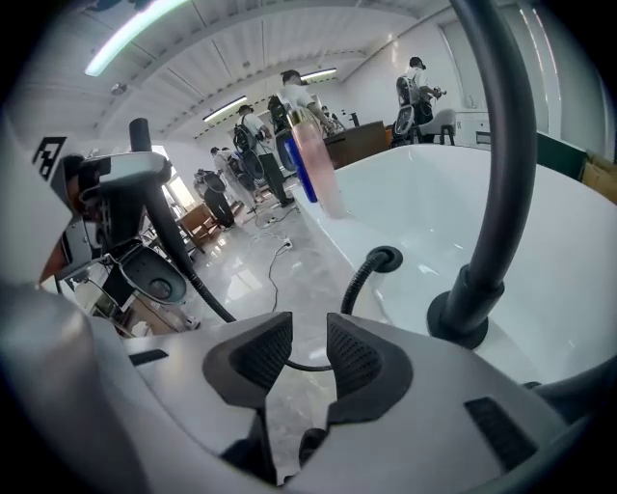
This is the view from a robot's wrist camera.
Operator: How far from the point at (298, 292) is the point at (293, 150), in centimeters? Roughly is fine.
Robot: Roughly 81 centimeters in a straight line.
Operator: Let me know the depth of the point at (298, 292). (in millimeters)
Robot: Its depth is about 916 millimeters.
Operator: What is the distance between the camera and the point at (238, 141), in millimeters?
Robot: About 1816 millimeters.
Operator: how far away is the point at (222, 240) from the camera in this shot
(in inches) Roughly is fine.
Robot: 97 inches.
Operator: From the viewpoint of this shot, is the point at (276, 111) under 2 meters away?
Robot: Yes
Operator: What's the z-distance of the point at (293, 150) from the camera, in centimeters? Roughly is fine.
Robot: Depth: 33 centimeters.
